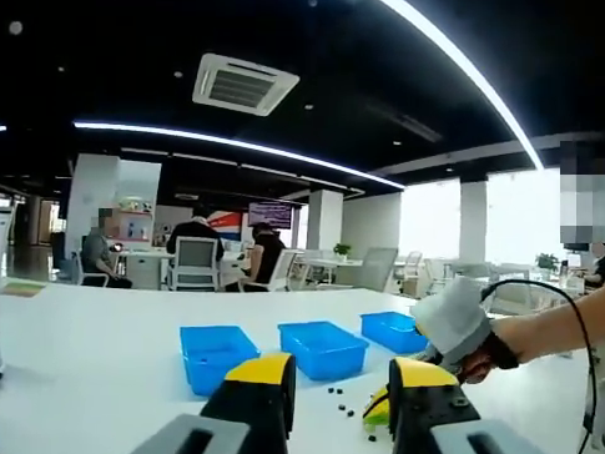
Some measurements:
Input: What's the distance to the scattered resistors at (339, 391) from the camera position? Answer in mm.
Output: 347
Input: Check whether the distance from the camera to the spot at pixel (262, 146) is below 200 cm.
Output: nope
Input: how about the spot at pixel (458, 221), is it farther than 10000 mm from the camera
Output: nope
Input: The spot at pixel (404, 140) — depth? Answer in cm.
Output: 366.4
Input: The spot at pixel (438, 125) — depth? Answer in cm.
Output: 305.5
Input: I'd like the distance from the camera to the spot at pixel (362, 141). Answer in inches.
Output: 152.3
